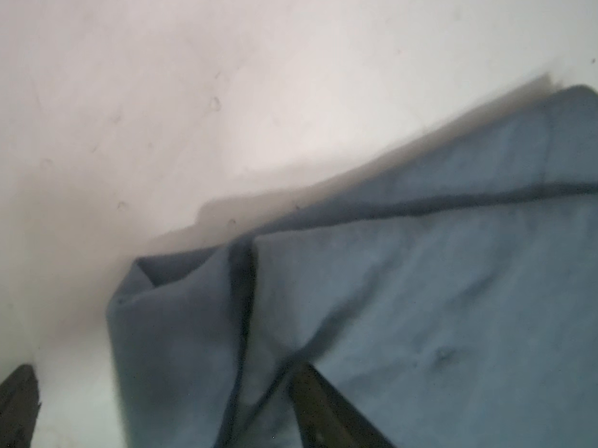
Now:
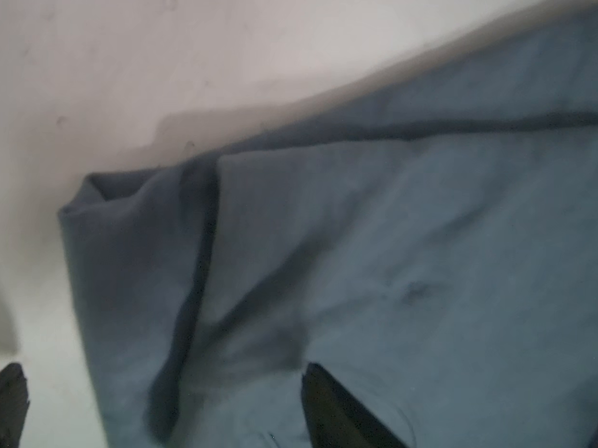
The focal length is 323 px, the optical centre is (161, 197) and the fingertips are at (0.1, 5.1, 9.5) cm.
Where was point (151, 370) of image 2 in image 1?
out of view
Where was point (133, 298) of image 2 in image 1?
[185, 384]
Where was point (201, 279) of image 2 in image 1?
[241, 357]
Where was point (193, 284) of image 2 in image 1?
[236, 365]
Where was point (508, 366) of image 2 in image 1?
[548, 436]
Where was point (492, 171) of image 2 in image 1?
[495, 241]
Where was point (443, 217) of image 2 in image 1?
[458, 285]
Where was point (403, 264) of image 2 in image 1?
[428, 330]
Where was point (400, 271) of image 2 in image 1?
[427, 338]
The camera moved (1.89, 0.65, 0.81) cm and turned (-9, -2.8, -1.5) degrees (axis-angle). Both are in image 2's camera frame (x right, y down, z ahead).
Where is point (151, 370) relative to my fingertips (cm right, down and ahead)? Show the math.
Same point in image 1: out of view, so can't triangulate
Depth by eye ~ 10.0 cm
Right of the camera ~ -0.3 cm
Down from the camera ~ 5.0 cm
From the fingertips = (right, down, depth) - fingertips = (-0.3, 5.0, 10.0) - (0.1, 5.1, 9.5) = (-0.4, -0.1, 0.5) cm
Would closing now pinch that exact spot? yes
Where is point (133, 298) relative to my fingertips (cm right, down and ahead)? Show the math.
Same point in image 1: (185, 384)
Lens distortion: small
Without the rotation = (185, 384) rotated by (9, 2.8, 1.5) degrees = (195, 323)
Disparity in x = 195 - 133 = 62 px
Pixels from centre = 195 - 161 = 34 px
Depth = (focal length * move right - pixels from centre * move ahead) / disparity = (323 * 1.89 - 34 * 0.81) / 62 = (610.47 - 27.54) / 62 = 582.93 / 62 = 9.4 cm
Right of the camera ~ -0.8 cm
Down from the camera ~ 2.7 cm
From the fingertips = (right, down, depth) - fingertips = (-0.8, 2.7, 9.4) - (0.1, 5.1, 9.5) = (-0.9, -2.4, -0.1) cm
Would closing now pinch that exact spot? no
